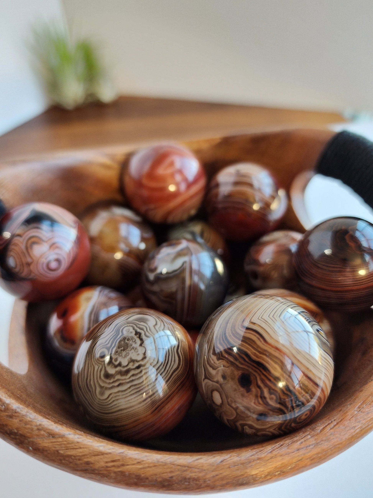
The blurred green plant at <69, 67> lies at roughly 46.1 centimetres from the camera.
The distance from the camera to the orange banded sphere at <164, 183> comes out to 24.1 centimetres.
Between the cream and black swirled sphere at <263, 365> and the surface at <108, 19>, the object deeper in the scene is the surface at <108, 19>.
Measured in 3D, the distance from the cream and black swirled sphere at <263, 365> to the orange banded sphere at <164, 183> is 9.6 centimetres.
From the lens, the surface at <287, 407> is about 17.3 centimetres away.
In camera coordinates, the surface at <309, 344> has a depth of 17.8 centimetres.
The distance between the lens and the surface at <262, 195> is 23.9 centimetres.
